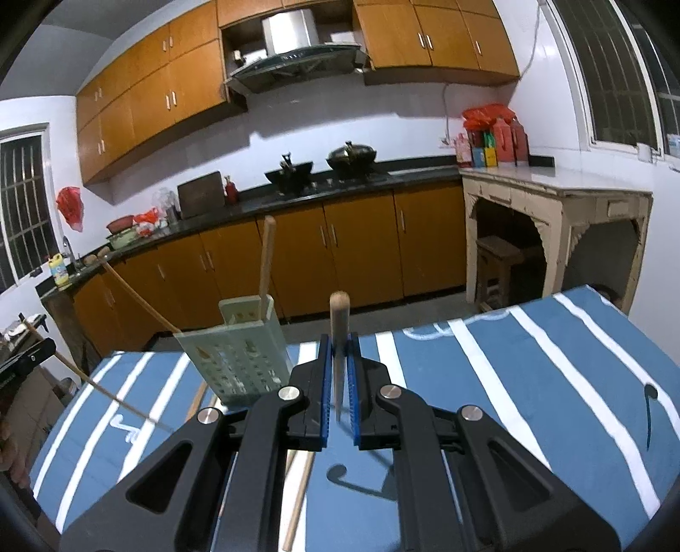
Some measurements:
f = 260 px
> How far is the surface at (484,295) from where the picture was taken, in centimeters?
132.8 centimeters from the camera.
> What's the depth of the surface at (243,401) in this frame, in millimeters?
Looks like 342 millimeters.
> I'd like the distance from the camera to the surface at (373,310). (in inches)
Estimated at 65.6 inches.
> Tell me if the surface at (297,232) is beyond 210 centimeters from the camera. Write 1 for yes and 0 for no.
0
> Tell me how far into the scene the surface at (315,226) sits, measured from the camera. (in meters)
I'd say 1.422 meters.
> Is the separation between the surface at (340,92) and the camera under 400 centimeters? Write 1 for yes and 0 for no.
1
